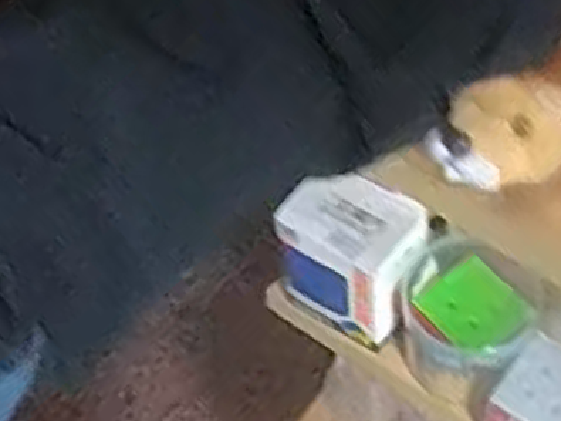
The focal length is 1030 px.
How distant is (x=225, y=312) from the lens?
1697 mm

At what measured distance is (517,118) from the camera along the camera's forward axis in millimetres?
424

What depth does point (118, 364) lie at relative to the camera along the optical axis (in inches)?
65.78

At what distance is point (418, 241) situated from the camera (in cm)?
63.5

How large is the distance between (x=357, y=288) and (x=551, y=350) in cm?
12.5

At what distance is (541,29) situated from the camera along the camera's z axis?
1.260 feet

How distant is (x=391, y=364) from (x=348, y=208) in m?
0.118

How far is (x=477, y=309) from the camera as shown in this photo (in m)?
0.634

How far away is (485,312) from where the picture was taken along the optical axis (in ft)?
2.073

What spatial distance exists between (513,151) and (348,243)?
0.649 ft

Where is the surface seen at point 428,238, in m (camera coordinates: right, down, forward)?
(0.092, 0.017, 0.642)

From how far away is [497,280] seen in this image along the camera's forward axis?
638 mm

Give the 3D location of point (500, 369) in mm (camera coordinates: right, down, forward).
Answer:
(133, 95, 611)

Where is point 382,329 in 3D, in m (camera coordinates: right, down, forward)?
(0.066, 0.076, 0.660)

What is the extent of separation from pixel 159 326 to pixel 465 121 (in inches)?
52.29

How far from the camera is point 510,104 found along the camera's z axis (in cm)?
42.1
